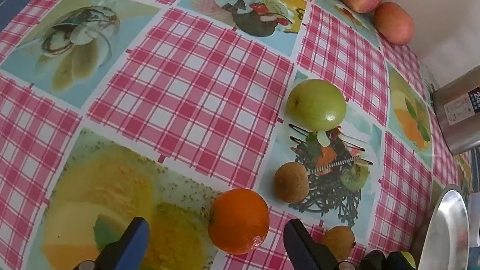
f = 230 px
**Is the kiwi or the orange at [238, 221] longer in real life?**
the orange

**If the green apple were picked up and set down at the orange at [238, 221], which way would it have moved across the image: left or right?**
left

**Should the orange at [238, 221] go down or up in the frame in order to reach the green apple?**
up

